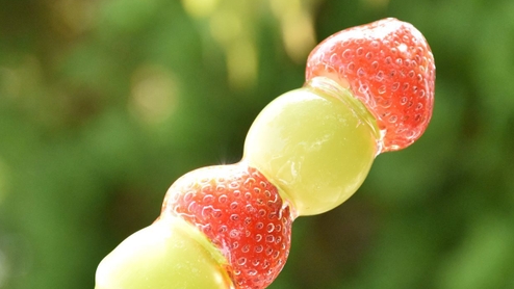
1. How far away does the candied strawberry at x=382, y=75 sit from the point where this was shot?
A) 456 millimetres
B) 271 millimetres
B)
